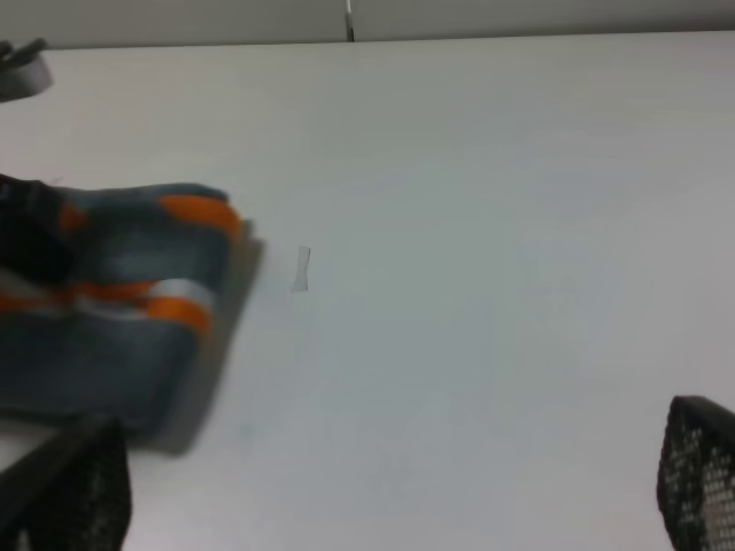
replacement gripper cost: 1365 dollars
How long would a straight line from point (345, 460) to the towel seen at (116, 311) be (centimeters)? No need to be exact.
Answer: Looks like 16 cm.
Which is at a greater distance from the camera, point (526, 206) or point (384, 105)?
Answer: My answer is point (384, 105).
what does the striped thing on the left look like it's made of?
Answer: soft fabric
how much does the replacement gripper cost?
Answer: it costs 1365 dollars.
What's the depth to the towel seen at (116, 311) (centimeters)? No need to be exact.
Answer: Roughly 40 cm from the viewpoint.
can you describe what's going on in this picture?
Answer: a folded dark grey cloth with orange and white stripes sits on a pale, mostly empty surface, over on the left. a dark gripper-like part reaches in beside it, and dark textured shapes poke into the bottom corners. the cloth side of the view is a bit blurry.
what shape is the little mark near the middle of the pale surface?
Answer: it's a thin, narrow strip that runs nearly upright.
